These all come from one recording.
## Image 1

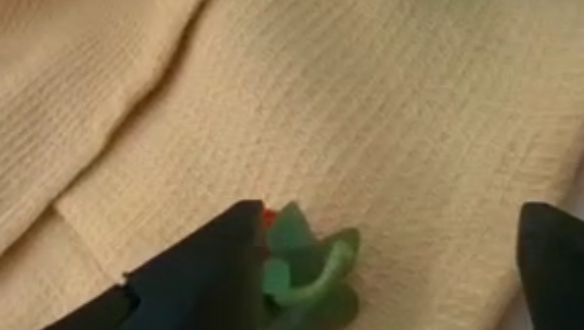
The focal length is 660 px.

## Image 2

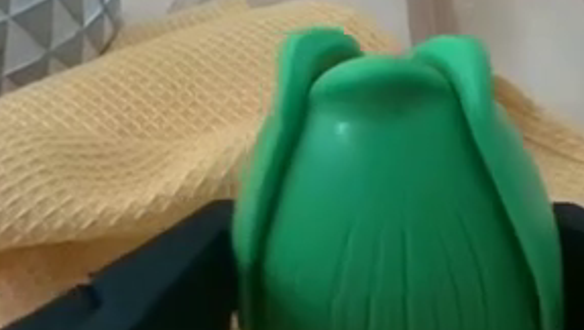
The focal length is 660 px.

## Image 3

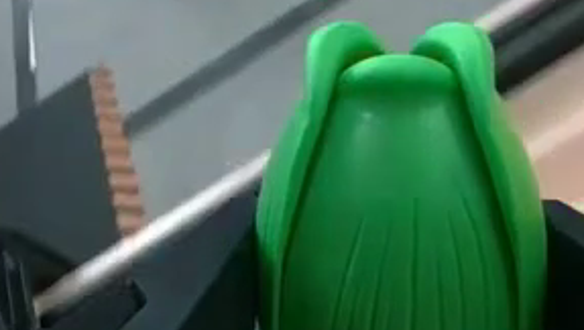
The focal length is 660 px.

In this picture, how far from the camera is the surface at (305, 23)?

174.6 cm

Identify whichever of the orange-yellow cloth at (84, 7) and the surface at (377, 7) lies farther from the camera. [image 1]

the orange-yellow cloth at (84, 7)

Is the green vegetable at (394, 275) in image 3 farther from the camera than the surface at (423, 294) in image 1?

no

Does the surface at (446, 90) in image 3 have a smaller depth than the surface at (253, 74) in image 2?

yes

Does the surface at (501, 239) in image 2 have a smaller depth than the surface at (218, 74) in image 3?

yes

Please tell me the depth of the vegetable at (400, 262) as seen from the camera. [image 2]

8.3 cm

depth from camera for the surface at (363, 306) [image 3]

8.6 cm

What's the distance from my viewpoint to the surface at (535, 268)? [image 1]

9.7 cm

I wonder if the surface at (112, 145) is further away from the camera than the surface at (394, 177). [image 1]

yes

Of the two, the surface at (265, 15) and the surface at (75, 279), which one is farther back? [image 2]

the surface at (265, 15)

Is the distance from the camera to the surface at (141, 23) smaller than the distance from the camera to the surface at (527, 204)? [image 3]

no

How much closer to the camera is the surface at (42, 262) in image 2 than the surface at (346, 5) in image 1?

2.5 cm

